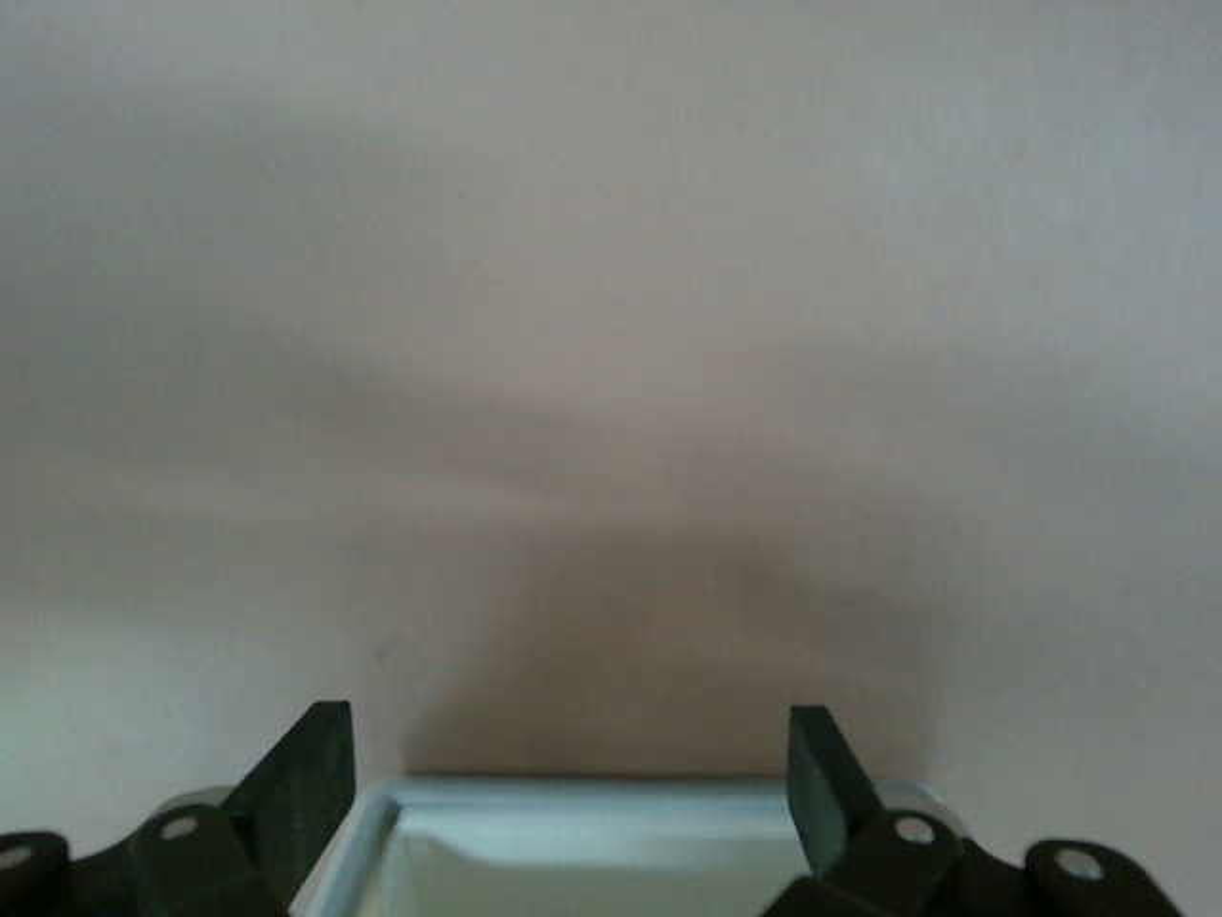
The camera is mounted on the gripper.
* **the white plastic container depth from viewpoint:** 36.2 cm
